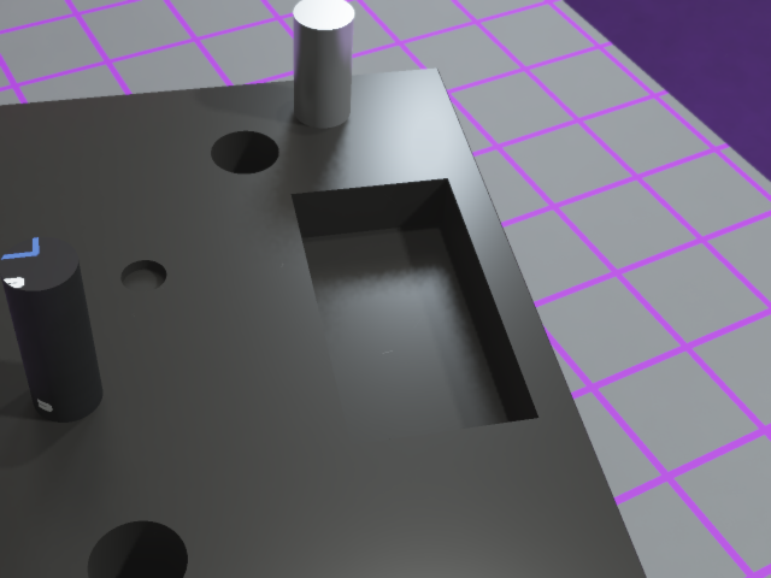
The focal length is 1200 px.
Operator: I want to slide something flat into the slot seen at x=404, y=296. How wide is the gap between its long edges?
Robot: 4.8 centimeters.
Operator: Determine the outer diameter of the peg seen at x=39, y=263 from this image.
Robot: 1.7 centimeters.
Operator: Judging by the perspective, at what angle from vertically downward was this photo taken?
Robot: 44°.
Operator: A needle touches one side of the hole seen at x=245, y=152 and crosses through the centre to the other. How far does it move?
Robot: 2.1 centimeters.
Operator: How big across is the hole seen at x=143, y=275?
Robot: 1.2 centimeters.
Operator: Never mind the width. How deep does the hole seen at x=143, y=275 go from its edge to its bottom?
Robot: 0.3 centimeters.
